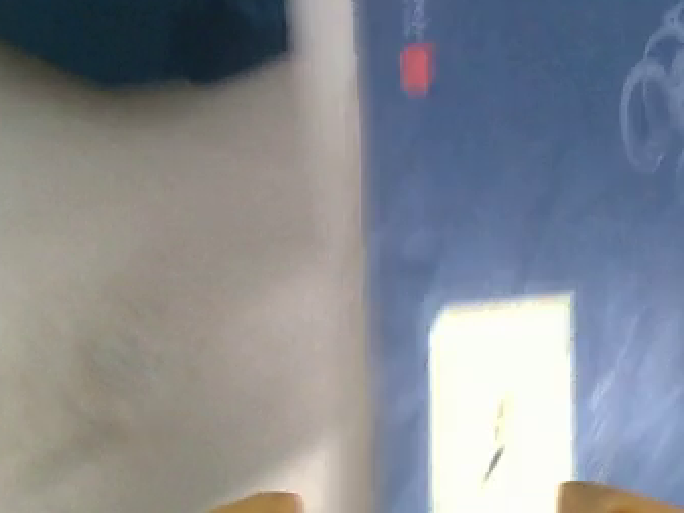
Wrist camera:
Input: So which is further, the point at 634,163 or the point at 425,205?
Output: the point at 634,163
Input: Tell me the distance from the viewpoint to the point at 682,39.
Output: 138 mm
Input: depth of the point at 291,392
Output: 275 mm
